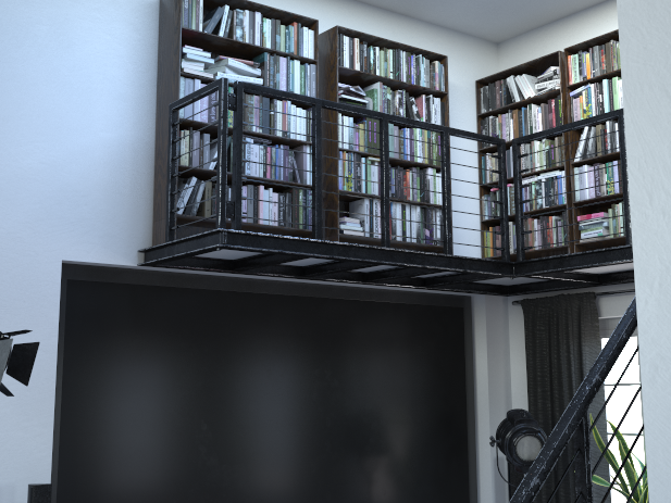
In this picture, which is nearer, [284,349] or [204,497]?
[204,497]

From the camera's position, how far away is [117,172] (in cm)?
572

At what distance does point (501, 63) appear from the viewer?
310 inches

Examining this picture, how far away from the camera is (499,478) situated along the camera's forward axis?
732 cm

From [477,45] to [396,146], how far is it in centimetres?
160

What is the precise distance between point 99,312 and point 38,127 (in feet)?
3.70

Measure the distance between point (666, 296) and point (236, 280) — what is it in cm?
517

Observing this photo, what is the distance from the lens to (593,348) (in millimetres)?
6814

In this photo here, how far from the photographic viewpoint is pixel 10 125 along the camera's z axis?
5.35 metres

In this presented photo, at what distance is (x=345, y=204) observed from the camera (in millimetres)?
6719

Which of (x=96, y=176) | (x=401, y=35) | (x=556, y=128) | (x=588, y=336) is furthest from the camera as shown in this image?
(x=401, y=35)

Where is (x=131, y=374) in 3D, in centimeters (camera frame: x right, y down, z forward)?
(-121, 73, 575)

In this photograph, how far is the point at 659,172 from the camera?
1220 millimetres

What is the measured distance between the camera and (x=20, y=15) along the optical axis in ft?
17.9

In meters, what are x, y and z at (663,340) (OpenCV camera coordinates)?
(0.40, 0.11, 1.20)

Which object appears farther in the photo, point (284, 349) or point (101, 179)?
point (284, 349)

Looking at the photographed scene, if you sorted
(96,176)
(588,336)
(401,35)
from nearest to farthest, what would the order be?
1. (96,176)
2. (588,336)
3. (401,35)

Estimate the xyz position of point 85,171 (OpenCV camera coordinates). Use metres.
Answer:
(-1.46, -0.47, 5.59)

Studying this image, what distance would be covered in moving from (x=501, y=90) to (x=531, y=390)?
2.30m

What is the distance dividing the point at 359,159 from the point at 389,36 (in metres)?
1.24

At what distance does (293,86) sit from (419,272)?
1.47 m

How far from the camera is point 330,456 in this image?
6.55 meters
